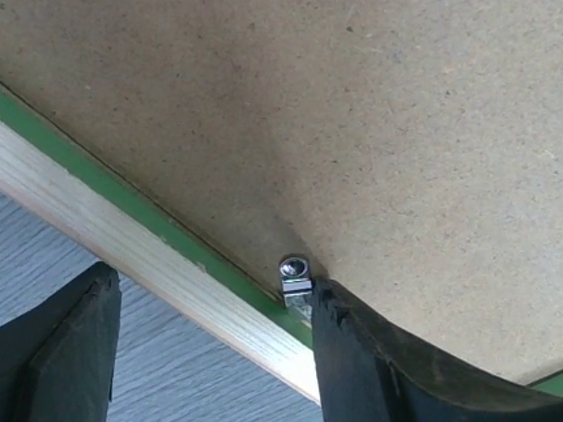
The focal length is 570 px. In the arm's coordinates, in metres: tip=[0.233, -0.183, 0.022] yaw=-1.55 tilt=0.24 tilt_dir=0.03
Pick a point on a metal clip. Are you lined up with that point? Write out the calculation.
Metal clip: at (294, 264)
Going straight down, the gripper lands at: (215, 286)
Gap right in the picture: about 0.020 m
Gap up in the picture: about 0.009 m
Picture right, in the arm's axes = (cos(yaw), sin(yaw)) = (cos(-1.55), sin(-1.55)) = (0.021, -1.000)
Picture up, in the arm's axes = (-sin(yaw), cos(yaw)) = (1.000, 0.021)
Move = gap right * picture right + gap up * picture up = 0.020 * (0.021, -1.000) + 0.009 * (1.000, 0.021) = (0.009, -0.020) m
New position = tip + move = (0.233, -0.183) + (0.009, -0.020) = (0.242, -0.203) m
Length of the move = sqrt(0.009^2 + (-0.020)^2) = 0.022 m
Lined up (within 0.02 m)? 0.022 >= 0.02, so no
